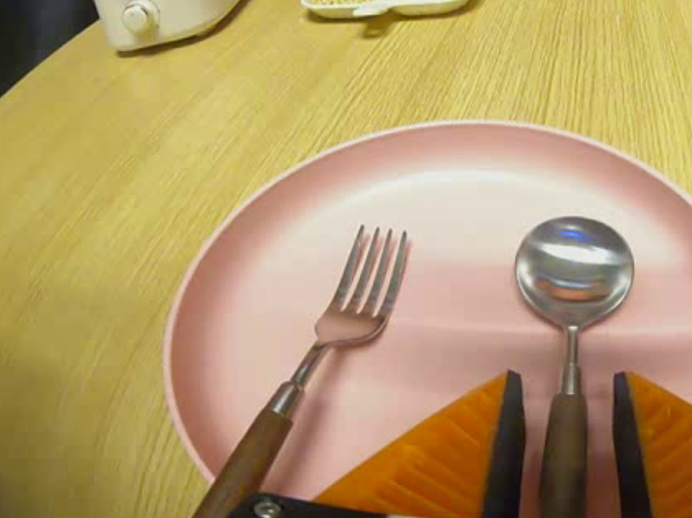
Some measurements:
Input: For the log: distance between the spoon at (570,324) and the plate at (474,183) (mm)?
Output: Looks like 89 mm.
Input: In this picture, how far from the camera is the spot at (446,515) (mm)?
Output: Estimated at 91 mm.
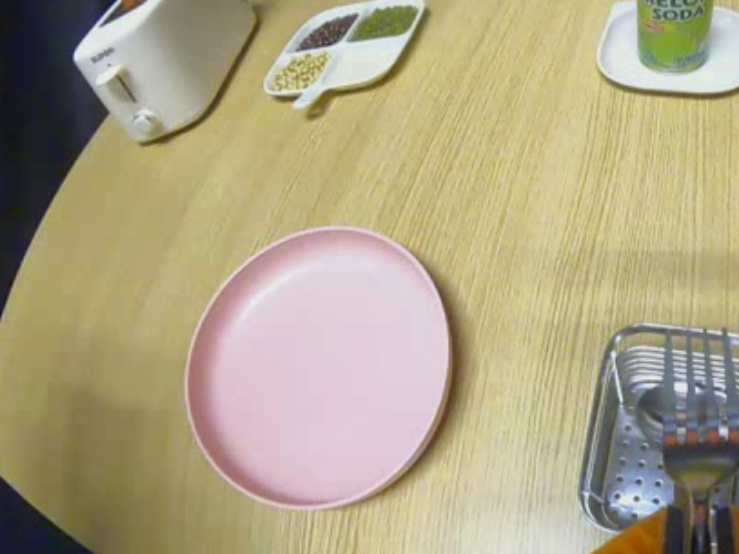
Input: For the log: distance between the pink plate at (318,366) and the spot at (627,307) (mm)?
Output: Looks like 210 mm.
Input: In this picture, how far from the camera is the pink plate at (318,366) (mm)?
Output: Estimated at 404 mm.
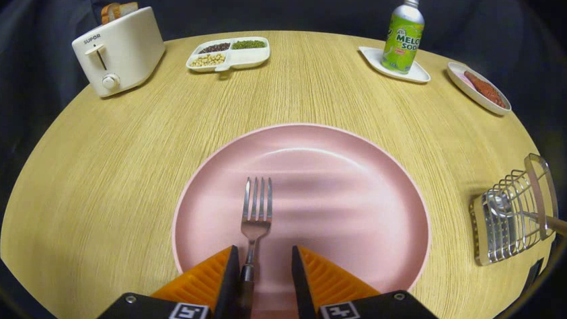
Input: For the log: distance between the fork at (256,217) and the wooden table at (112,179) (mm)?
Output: Looks like 174 mm.
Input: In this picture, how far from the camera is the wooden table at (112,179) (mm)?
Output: Estimated at 194 mm.
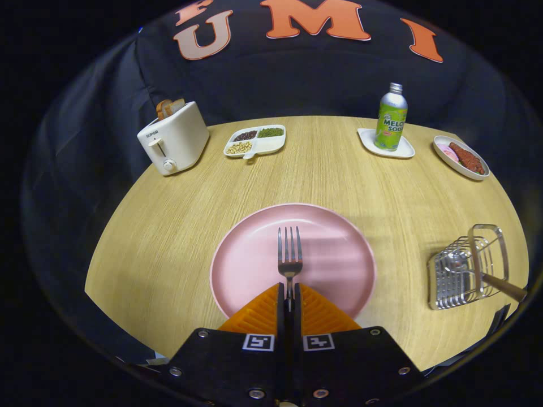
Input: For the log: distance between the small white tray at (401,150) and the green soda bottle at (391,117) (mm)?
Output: Looks like 115 mm.
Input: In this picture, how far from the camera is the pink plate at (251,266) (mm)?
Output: Estimated at 233 mm.
